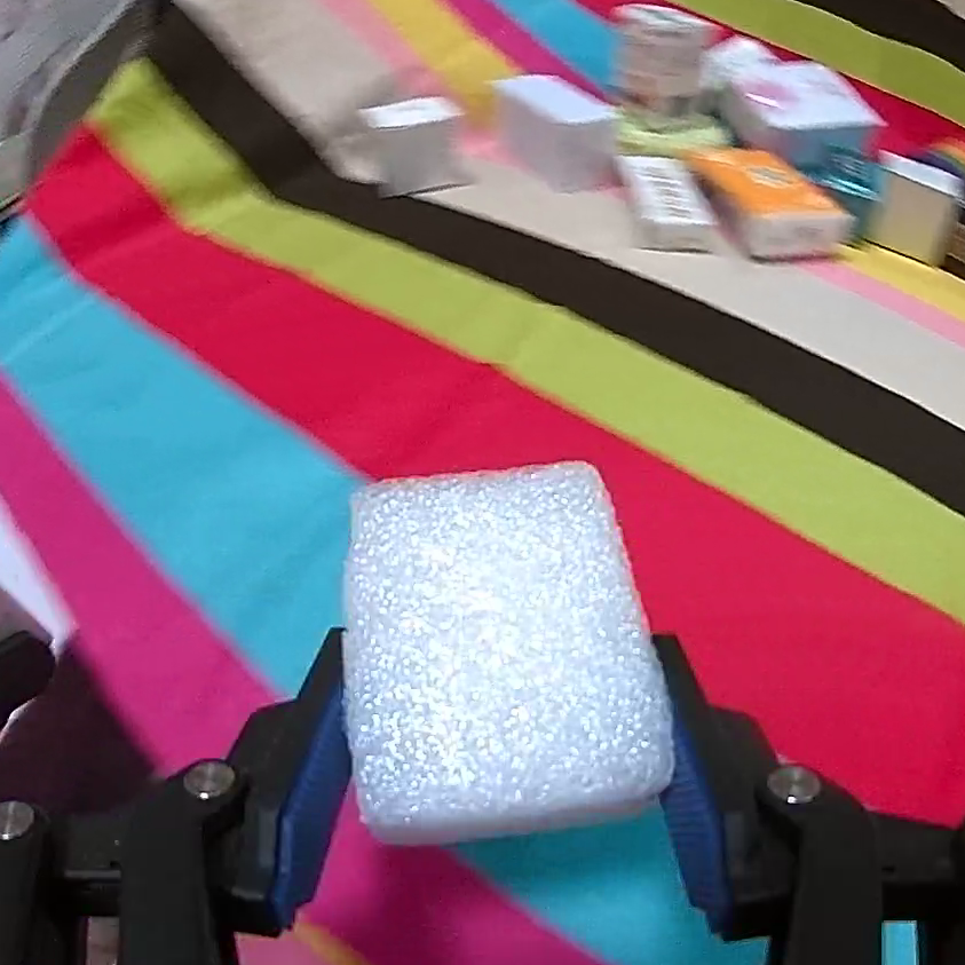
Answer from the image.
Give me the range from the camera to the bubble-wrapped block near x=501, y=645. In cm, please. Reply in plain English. The bubble-wrapped block near x=501, y=645 lies at roughly 10.4 centimetres from the camera.
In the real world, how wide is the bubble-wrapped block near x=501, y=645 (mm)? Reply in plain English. The estimated width of the bubble-wrapped block near x=501, y=645 is 47 millimetres.
